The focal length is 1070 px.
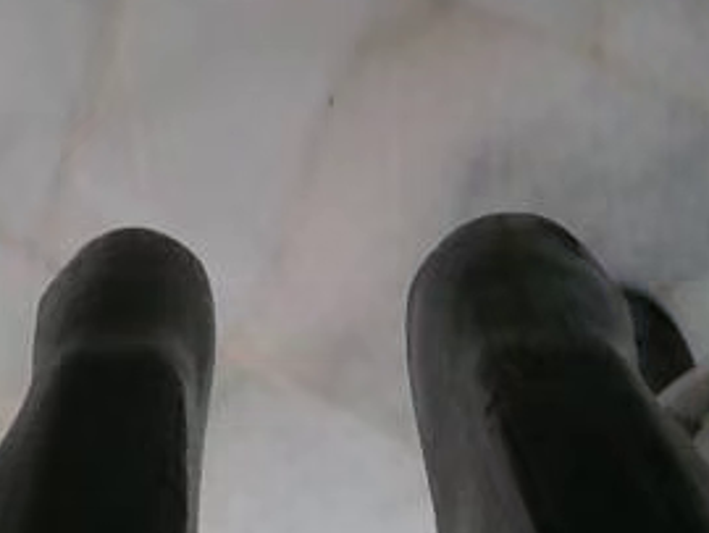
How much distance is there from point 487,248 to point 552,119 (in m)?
0.51

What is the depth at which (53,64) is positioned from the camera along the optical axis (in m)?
0.62

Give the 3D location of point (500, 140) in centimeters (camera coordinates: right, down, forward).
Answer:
(7.7, -6.8, 60.1)

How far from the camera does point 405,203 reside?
608 mm

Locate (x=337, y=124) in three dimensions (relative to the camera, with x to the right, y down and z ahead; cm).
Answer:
(-1.1, -7.9, 60.7)

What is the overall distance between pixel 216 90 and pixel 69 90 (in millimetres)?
88

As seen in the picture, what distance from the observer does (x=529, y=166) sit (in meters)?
0.60

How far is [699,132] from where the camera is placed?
59.3cm

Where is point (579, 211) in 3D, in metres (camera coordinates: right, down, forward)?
(0.118, -0.030, 0.601)

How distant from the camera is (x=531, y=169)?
60.0cm

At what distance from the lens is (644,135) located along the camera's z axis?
0.59 meters

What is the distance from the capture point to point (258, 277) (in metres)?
0.62

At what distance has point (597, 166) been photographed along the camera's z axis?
59.8 centimetres

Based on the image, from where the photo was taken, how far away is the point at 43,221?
0.63 metres
